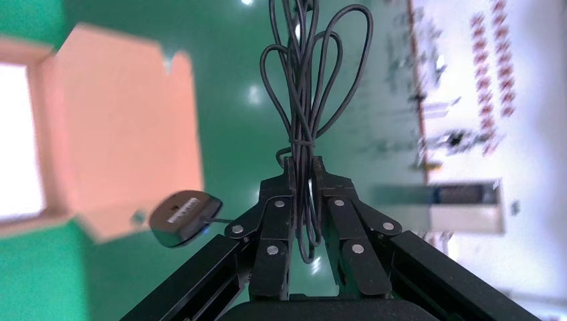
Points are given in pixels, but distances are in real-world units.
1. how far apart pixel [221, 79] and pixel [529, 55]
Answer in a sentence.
The distance of pixel [221, 79] from pixel [529, 55] is about 514.8 centimeters.
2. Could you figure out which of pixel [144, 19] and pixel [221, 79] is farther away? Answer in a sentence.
In terms of distance to the camera, between pixel [144, 19] and pixel [221, 79] the larger belongs to pixel [221, 79].
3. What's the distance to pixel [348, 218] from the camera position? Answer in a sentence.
From the viewpoint of this photo, pixel [348, 218] is 10.4 centimeters away.
